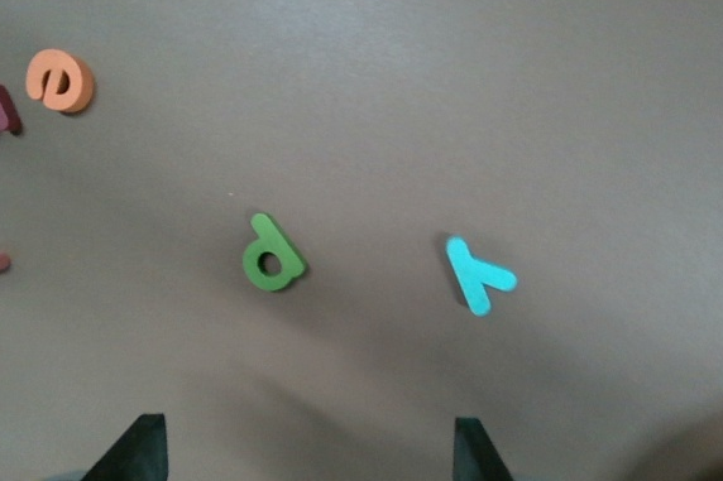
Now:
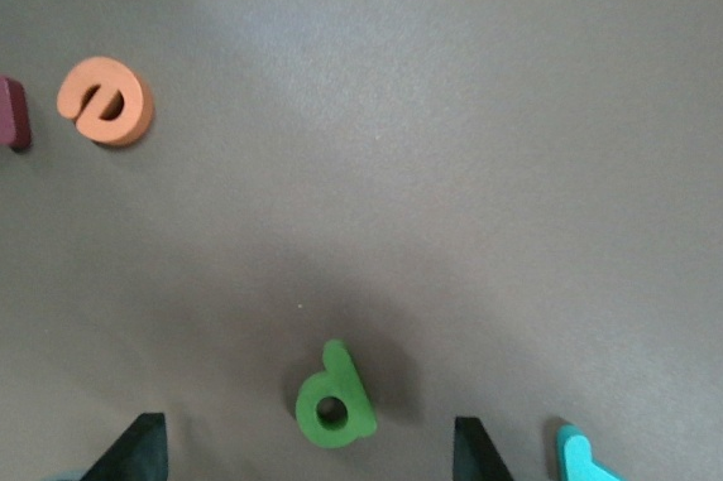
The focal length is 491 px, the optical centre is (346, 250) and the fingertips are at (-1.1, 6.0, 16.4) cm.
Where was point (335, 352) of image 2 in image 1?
[260, 221]
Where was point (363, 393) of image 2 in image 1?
[288, 245]
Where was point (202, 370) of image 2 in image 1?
[177, 257]
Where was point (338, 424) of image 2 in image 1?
[276, 271]
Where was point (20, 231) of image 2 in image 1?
[32, 189]
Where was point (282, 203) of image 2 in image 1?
[200, 123]
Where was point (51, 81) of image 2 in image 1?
[19, 77]
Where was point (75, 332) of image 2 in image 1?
[87, 252]
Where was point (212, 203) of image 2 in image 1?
[151, 135]
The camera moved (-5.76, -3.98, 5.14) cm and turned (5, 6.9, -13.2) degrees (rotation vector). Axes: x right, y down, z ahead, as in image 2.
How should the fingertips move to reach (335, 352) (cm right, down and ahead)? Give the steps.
Match in image 1: (260, 221)
Lens distortion: small
With the camera's turn undone = (260, 221) rotated by (-5, -6.9, 13.2) degrees = (203, 237)
Disparity in x = 203 - 335 = -132 px
Pixels from centre = 203 - 346 = -143 px
Depth = (focal length * move right - pixels from centre * move ahead) / disparity = (491 * (-5.76) - (-143) * 5.14) / (-132) = (-2828.16 - (-735.02)) / (-132) = -2093.14 / (-132) = 15.9 cm
Right of the camera = (x - centre x) * depth / focal length = (335 - 346) * 15.9 / 491 = -0.4 cm
Down from the camera = (y - centre y) * depth / focal length = (352 - 250) * 15.9 / 491 = 3.3 cm
From the fingertips = (right, down, depth) - fingertips = (-0.4, 3.3, 15.9) - (-1.1, 6.0, 16.4) = (0.7, -2.7, -0.5) cm
Would the fingertips close on that exact spot? no
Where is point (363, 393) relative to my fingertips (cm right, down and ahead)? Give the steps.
Match in image 1: (288, 245)
Lens distortion: small
With the camera's turn undone = (288, 245) rotated by (-5, -6.9, 13.2) degrees = (225, 268)
Disparity in x = 225 - 363 = -138 px
Pixels from centre = 225 - 346 = -121 px
Depth = (focal length * move right - pixels from centre * move ahead) / disparity = (491 * (-5.76) - (-121) * 5.14) / (-138) = (-2828.16 - (-621.94)) / (-138) = -2206.22 / (-138) = 16.0 cm
Right of the camera = (x - centre x) * depth / focal length = (363 - 346) * 16.0 / 491 = 0.6 cm
Down from the camera = (y - centre y) * depth / focal length = (393 - 250) * 16.0 / 491 = 4.7 cm
From the fingertips = (right, down, depth) - fingertips = (0.6, 4.7, 16.0) - (-1.1, 6.0, 16.4) = (1.7, -1.3, -0.4) cm
Would the fingertips close on that exact spot? maybe
